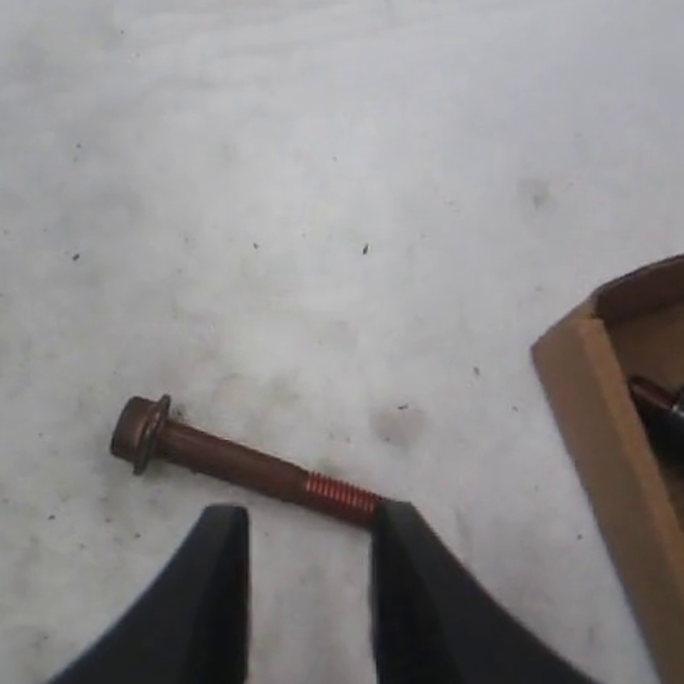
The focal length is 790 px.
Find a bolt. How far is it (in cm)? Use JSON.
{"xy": [238, 464], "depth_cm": 19.0}
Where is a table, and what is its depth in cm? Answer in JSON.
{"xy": [36, 181], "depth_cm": 21.2}
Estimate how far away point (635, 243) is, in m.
0.22
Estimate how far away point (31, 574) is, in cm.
19.2
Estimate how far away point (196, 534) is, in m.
0.10
